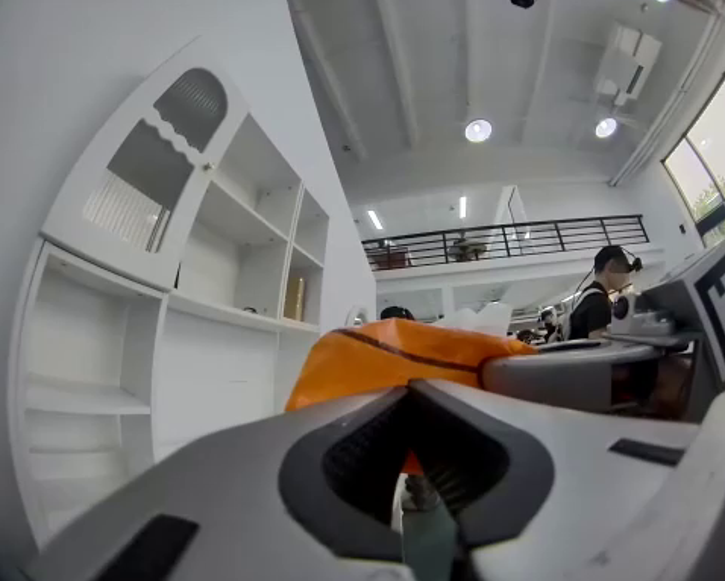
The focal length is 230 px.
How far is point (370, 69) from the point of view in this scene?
245.2 centimetres

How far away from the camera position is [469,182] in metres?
3.555

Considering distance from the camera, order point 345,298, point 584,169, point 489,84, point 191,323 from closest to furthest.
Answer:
point 191,323, point 345,298, point 489,84, point 584,169

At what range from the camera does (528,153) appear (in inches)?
131.55

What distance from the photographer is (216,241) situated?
2.716 ft

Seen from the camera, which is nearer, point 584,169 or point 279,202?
point 279,202

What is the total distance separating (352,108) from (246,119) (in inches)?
132.74

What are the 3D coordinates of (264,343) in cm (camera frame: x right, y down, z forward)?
(-47.2, 25.6, 107.0)

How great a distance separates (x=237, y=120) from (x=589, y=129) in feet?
18.589

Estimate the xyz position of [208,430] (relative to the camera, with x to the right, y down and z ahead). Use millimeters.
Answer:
(-575, 512, 713)

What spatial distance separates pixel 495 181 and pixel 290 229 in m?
4.095

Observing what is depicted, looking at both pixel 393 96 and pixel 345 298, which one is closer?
pixel 345 298

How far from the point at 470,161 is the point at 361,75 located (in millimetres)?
2451

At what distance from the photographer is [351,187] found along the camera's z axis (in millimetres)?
4034

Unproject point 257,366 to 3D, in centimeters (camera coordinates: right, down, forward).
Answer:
(-48.7, 34.8, 100.5)

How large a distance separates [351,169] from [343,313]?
133.75 inches

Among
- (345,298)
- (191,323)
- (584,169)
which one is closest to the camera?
(191,323)

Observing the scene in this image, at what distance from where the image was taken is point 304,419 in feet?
0.236

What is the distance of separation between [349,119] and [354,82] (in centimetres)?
59.9

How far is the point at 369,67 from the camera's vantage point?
243.2 centimetres

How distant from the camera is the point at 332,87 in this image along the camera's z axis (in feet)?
8.776

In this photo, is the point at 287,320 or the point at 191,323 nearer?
the point at 191,323

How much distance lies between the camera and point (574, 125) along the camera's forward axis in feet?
8.319
